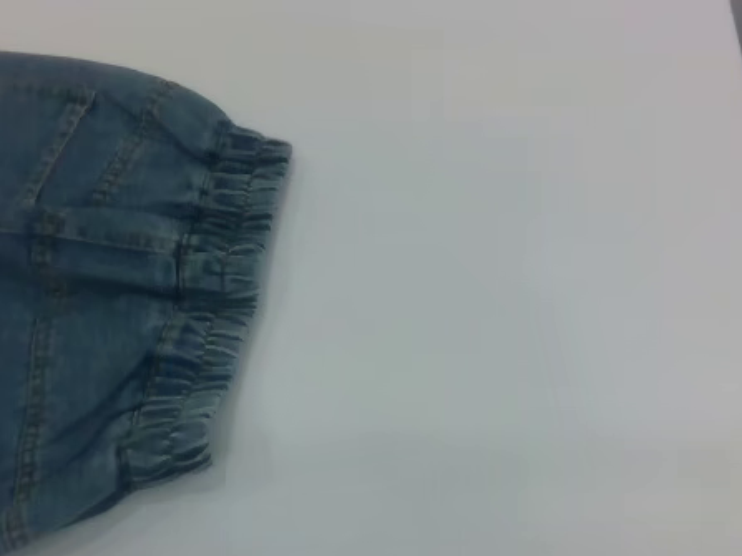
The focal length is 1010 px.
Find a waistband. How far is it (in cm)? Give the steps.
Pixel: (209, 317)
Endpoints: (176, 305), (246, 327)
Apparent size = √((246 - 176)² + (327 - 305)²) = 73 px
Physical size ≈ 4.0 cm
Distance = focal length × physical size / apparent size = 1010 × 4.0 / 73 = 55.3 cm
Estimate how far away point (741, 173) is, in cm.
54.0
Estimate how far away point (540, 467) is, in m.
0.460
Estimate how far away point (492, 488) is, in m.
0.457
